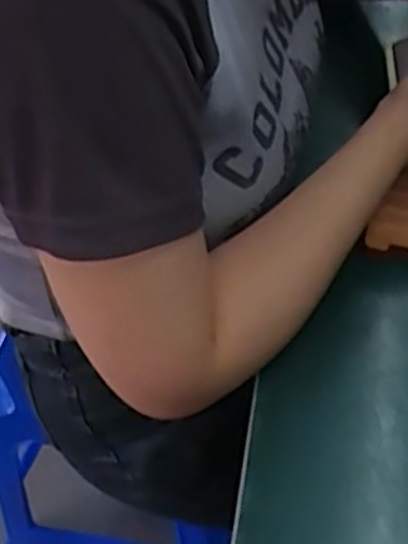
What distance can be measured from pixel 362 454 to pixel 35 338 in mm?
278

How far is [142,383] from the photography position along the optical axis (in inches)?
18.73

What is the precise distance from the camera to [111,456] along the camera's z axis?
70.9 centimetres

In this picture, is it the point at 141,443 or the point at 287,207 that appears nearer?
the point at 287,207

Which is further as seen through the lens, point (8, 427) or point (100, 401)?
point (8, 427)

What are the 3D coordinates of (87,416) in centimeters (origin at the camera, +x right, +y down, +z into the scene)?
(-9.8, 12.2, 68.1)

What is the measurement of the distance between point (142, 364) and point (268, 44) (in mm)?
229

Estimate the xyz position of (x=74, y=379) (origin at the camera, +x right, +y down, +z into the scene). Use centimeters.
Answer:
(-10.7, 9.0, 66.7)

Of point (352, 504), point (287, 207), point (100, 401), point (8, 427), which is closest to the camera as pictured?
point (287, 207)

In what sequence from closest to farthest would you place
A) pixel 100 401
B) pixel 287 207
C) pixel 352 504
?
pixel 287 207 < pixel 352 504 < pixel 100 401

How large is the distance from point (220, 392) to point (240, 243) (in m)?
0.096

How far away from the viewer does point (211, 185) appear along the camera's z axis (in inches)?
20.01

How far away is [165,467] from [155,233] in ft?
1.122

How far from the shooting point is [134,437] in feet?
2.239

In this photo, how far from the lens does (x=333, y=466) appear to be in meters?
0.589

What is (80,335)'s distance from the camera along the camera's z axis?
1.492ft

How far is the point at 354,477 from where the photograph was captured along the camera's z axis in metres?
0.585

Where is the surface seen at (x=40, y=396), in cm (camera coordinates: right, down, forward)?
(-14.3, 10.9, 71.0)

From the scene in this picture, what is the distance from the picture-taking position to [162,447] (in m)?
0.684

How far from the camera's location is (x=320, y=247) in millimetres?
497

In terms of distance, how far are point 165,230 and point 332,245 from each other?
12.8cm

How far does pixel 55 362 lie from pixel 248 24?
1.051 feet

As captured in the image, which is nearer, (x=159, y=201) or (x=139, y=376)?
(x=159, y=201)
